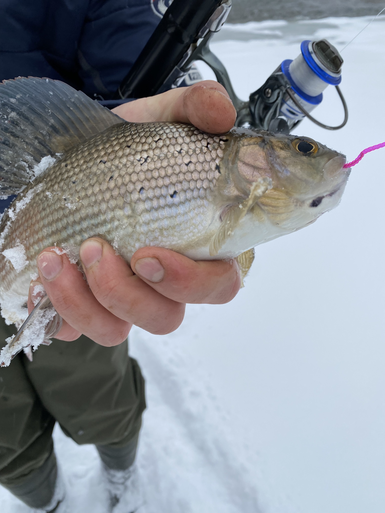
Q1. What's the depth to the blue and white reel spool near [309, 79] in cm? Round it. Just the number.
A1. 24

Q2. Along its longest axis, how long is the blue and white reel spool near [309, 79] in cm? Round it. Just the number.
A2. 5

